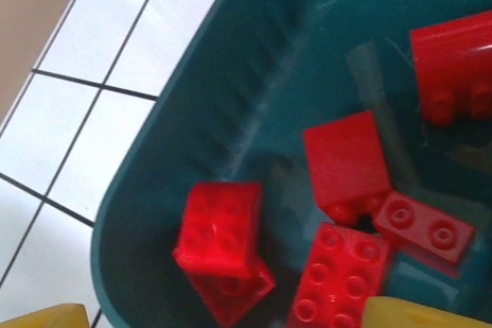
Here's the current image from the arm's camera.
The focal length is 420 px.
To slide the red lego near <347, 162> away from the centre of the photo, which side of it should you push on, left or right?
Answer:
left
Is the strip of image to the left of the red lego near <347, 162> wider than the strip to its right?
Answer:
yes
